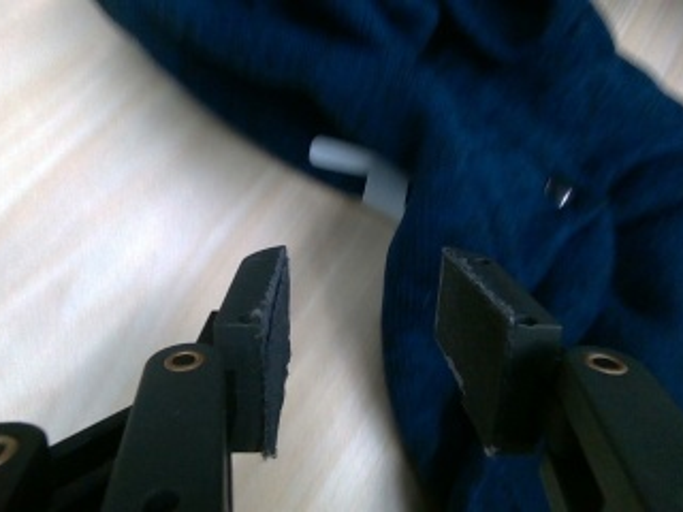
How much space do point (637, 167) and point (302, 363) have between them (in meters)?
0.153

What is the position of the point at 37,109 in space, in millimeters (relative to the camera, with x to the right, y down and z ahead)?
(-116, -56, 171)

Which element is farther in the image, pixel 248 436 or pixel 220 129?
pixel 220 129

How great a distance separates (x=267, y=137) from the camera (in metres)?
0.183

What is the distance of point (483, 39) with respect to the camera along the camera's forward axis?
0.628ft

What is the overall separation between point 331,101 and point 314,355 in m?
0.092

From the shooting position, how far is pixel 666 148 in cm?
18.8

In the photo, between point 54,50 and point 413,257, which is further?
point 54,50

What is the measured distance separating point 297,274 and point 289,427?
0.054 meters

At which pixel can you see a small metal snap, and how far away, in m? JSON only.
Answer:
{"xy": [558, 193], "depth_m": 0.182}

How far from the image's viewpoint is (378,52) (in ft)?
0.550

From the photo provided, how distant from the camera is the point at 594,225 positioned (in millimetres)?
180

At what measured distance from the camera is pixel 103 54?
0.599 ft

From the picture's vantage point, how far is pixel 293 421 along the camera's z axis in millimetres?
159

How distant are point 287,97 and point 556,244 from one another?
116mm

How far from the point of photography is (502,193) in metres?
0.172

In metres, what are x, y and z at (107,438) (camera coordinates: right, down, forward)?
(-0.034, 0.027, 0.066)

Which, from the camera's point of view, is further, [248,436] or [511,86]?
[511,86]
